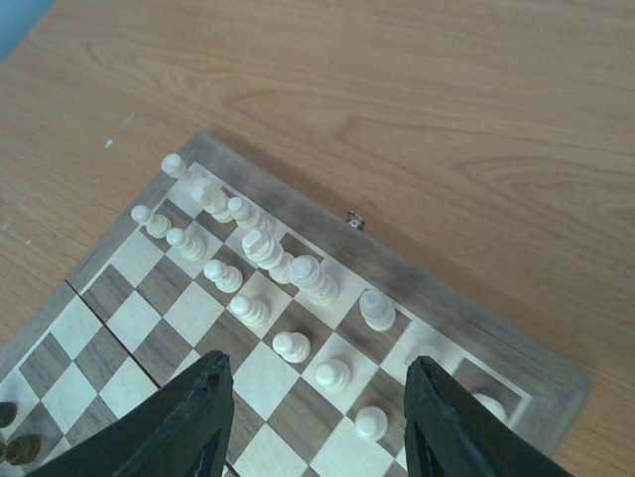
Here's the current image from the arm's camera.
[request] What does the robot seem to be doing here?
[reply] It appears to be reaching over a board game to pick up or place a piece.
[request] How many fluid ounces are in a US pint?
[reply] 16 fluid ounces
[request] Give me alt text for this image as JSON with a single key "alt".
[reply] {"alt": "Wrist camera view of two gripper fingers over a chessboard with white pieces on a wooden table"}
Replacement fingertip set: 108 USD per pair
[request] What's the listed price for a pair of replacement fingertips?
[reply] The listed price is 108 USD per pair.
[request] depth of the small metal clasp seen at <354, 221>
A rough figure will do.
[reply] 25 cm
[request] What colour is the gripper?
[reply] The gripper is black.
